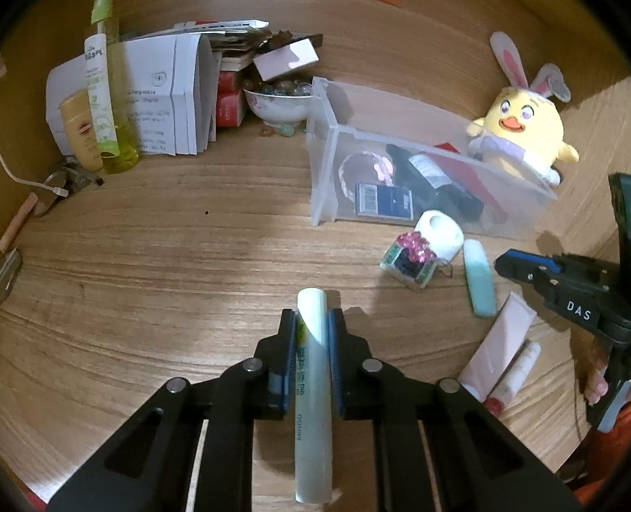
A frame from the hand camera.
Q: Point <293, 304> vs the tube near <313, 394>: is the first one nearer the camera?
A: no
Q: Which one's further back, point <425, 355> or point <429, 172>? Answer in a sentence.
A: In terms of distance to the camera, between point <425, 355> and point <429, 172> the larger belongs to point <429, 172>.
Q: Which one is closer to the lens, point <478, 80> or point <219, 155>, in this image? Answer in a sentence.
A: Comparing point <478, 80> with point <219, 155>, the nearer to the camera is point <219, 155>.
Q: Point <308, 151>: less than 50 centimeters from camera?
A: yes
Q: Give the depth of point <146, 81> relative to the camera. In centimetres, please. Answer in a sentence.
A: Point <146, 81> appears at a camera distance of 15.6 centimeters.
